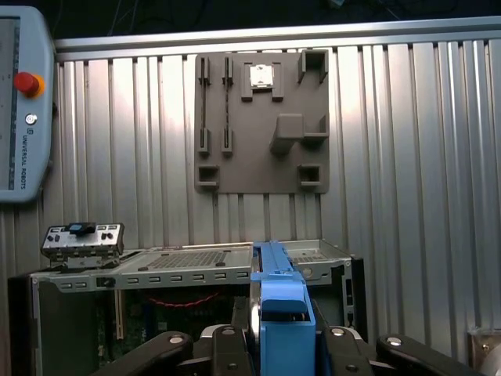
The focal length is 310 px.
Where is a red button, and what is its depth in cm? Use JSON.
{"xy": [27, 82], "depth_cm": 43.8}
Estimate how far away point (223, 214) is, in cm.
48.1
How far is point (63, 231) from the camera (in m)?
0.359
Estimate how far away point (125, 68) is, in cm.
49.2
